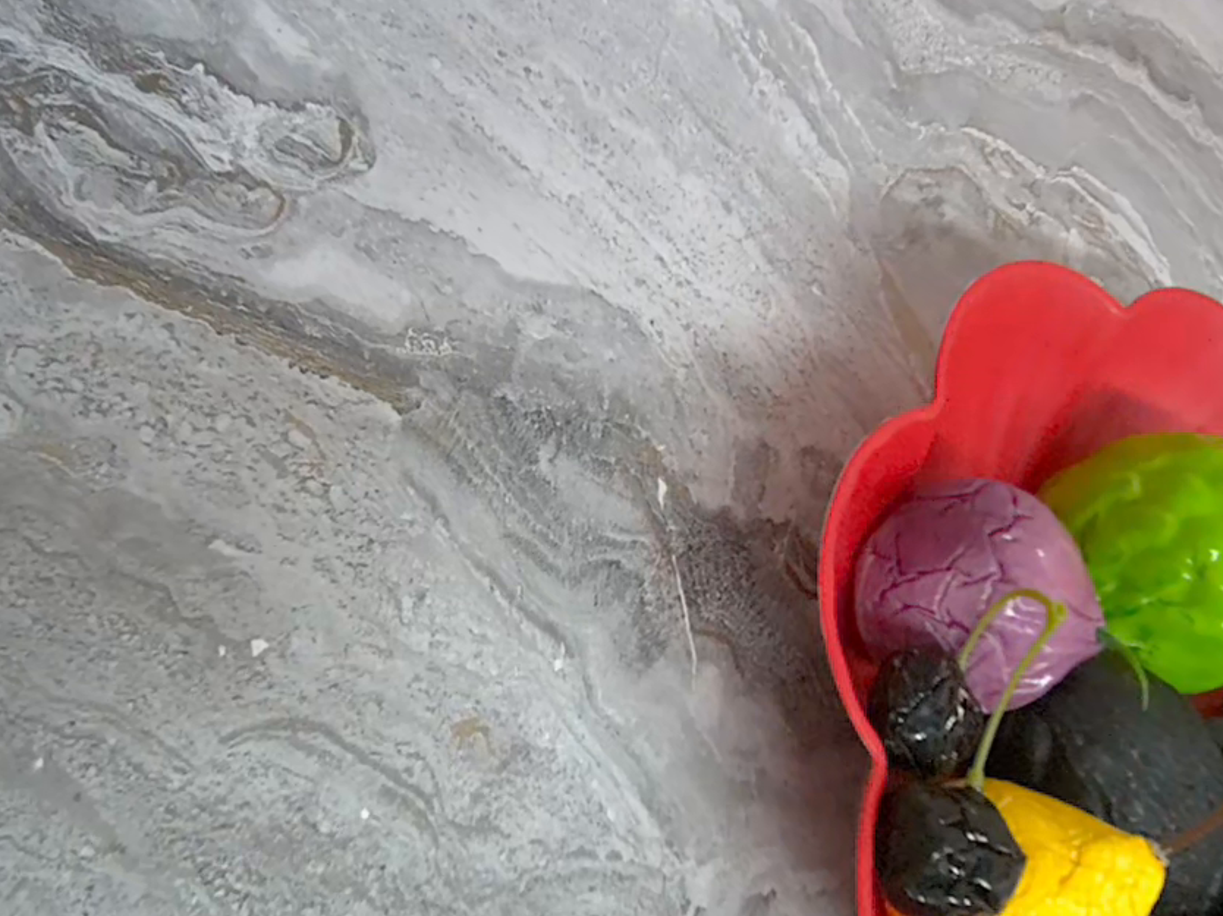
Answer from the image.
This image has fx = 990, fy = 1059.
| the purple fruit physical width | 5 cm |
| the purple fruit camera depth | 24 cm |
| the yellow lemon depth estimate | 22 cm |
